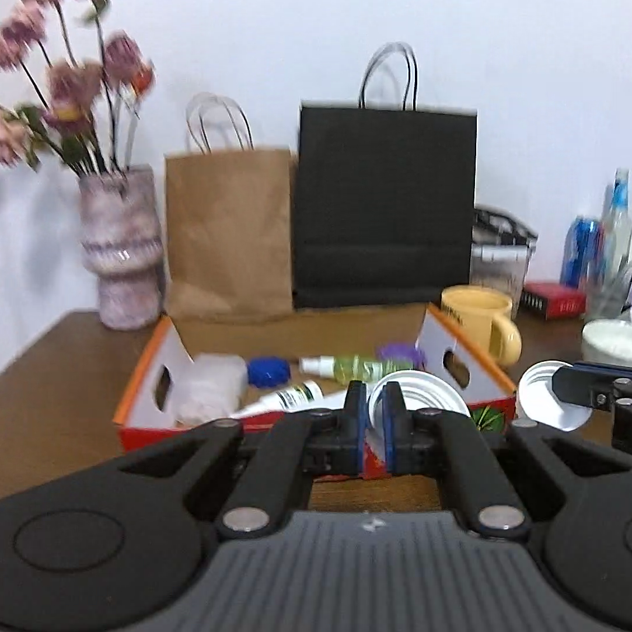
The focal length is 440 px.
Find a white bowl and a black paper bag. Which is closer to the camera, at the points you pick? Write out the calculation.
White bowl: at (609, 334), depth ≈ 51.2 cm
Black paper bag: at (385, 181), depth ≈ 59.4 cm
Comparison: 51.2 < 59.4
Closer to the camera: white bowl
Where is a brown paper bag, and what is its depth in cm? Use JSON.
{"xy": [226, 199], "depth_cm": 61.5}
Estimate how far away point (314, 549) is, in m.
0.05
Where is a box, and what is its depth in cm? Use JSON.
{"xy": [424, 323], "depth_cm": 55.7}
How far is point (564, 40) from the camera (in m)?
0.66
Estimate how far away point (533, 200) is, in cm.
75.1
